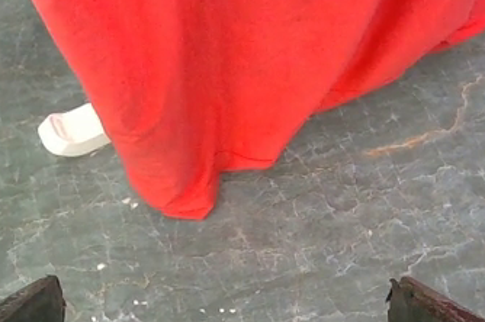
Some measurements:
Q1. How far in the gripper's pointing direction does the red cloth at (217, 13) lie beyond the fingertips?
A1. 18.6 centimetres.

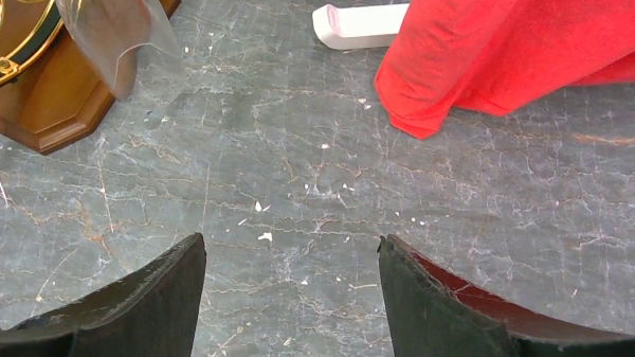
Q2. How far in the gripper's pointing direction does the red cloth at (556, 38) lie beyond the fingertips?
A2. 15.9 centimetres.

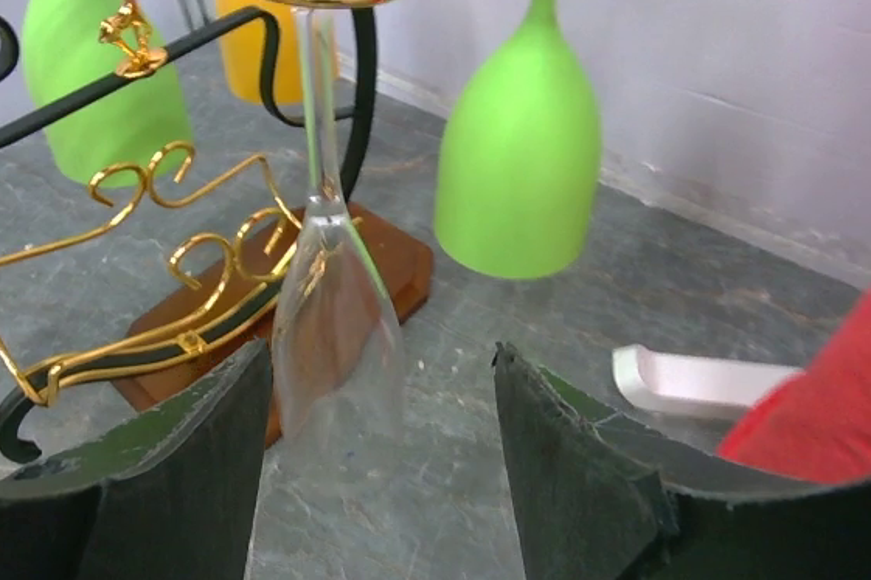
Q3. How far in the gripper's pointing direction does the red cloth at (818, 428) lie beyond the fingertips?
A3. 1.6 centimetres.

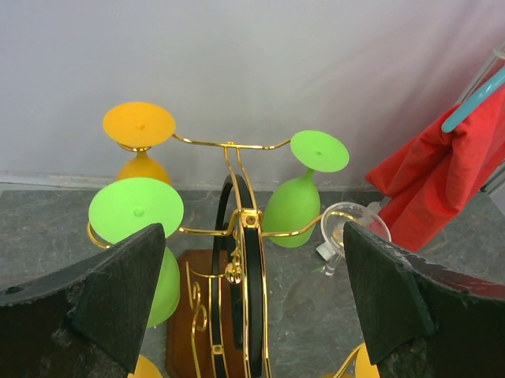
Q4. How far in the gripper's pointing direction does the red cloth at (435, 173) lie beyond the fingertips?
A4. 18.0 centimetres.

